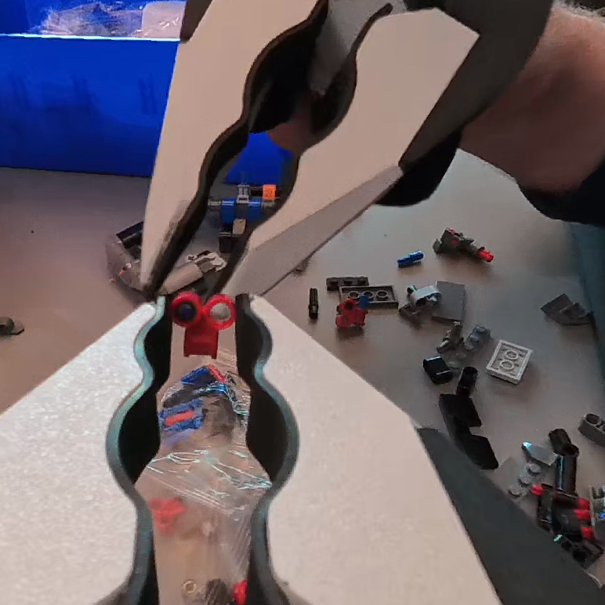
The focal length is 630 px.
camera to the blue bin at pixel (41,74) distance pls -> 16.2 in
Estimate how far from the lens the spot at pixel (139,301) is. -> 14.5 in
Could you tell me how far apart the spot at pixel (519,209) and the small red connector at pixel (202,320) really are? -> 14.0 in
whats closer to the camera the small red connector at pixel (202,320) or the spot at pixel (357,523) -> the spot at pixel (357,523)
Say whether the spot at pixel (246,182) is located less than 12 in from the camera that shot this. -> no
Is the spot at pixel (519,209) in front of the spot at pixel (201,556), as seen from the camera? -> no
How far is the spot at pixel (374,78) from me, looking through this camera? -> 6.8 in
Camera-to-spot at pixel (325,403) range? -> 3.9 in
